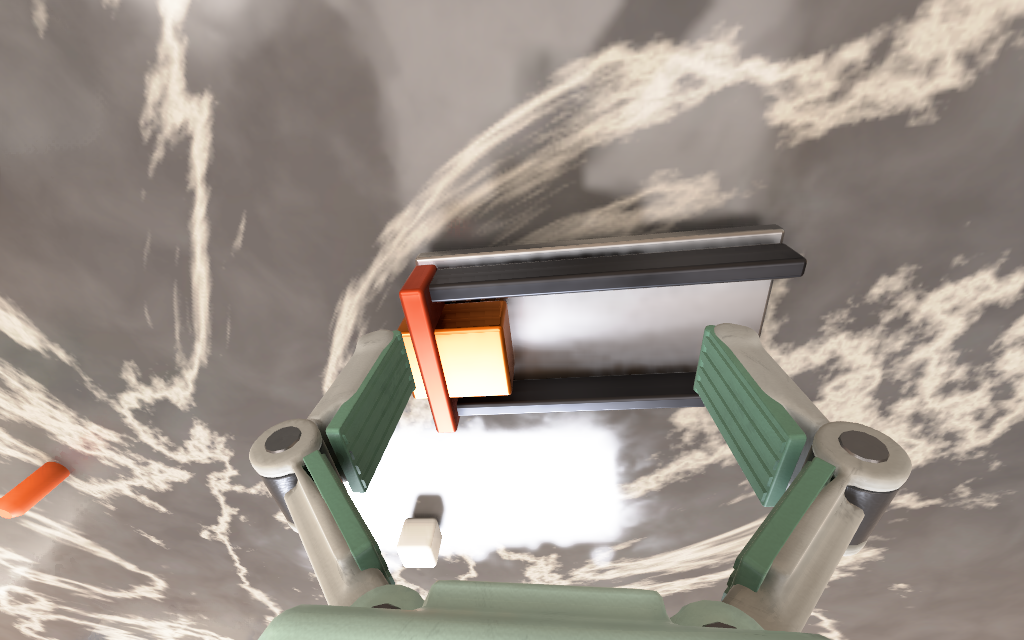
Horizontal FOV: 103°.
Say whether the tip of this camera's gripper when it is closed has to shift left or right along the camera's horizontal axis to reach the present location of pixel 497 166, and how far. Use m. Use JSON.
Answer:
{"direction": "left", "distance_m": 0.019}

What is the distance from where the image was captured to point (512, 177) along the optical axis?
0.554 feet

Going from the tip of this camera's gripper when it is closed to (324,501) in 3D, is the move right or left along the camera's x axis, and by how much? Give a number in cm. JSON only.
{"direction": "left", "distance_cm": 5.0}

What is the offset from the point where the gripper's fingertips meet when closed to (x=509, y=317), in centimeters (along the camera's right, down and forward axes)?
(-1.4, -1.3, 5.2)

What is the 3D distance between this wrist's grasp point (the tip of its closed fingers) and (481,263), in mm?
59

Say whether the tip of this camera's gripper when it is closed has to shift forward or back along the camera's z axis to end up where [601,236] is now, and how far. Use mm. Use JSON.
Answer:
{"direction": "forward", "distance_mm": 44}

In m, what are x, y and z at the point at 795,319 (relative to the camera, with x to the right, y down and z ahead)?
(0.134, 0.000, 0.195)

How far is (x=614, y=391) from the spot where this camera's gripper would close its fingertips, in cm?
6.7

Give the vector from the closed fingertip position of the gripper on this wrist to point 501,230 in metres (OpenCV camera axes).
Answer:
(-0.017, -0.051, 0.045)

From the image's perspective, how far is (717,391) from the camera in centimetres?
11.7

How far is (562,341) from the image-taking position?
19.2cm

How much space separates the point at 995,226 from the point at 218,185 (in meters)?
0.325

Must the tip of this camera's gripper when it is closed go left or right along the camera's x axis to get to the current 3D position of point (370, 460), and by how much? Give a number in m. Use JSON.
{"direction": "left", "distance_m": 0.052}

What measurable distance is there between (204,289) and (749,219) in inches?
10.09

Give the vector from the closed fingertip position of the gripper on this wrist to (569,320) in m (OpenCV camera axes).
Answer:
(0.013, -0.012, 0.051)

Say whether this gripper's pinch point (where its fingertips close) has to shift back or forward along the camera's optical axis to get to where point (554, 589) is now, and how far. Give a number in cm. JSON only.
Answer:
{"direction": "back", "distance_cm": 7.9}

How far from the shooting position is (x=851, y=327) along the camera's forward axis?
19.5 cm

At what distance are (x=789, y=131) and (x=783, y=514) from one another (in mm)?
145

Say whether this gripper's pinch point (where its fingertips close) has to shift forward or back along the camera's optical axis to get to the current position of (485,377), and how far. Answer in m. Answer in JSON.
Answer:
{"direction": "forward", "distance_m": 0.040}

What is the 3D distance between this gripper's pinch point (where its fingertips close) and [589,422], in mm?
116
